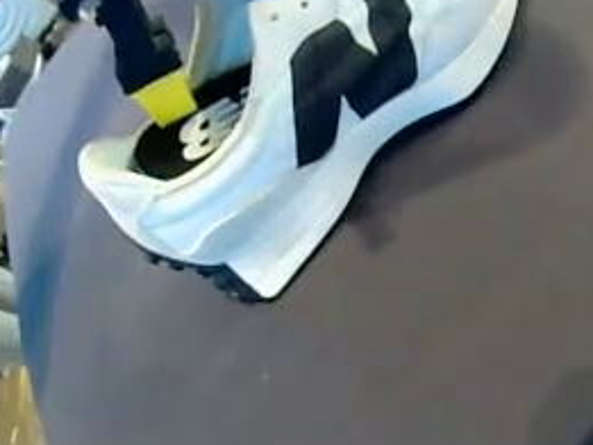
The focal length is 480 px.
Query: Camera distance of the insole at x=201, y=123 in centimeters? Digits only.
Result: 23.6
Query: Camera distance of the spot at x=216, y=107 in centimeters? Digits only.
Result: 24.2
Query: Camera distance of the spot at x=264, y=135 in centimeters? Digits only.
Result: 20.9
